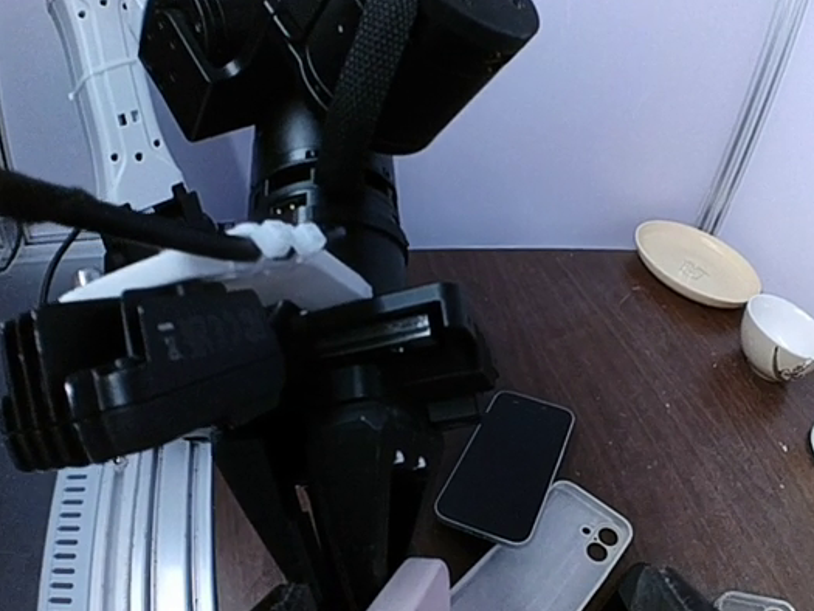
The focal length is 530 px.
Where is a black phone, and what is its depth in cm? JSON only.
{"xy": [492, 497], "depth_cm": 36.4}
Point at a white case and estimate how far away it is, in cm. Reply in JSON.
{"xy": [518, 600], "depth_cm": 31.3}
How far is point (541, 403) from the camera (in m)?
0.45
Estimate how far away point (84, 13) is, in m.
0.25
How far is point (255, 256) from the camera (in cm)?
9.0
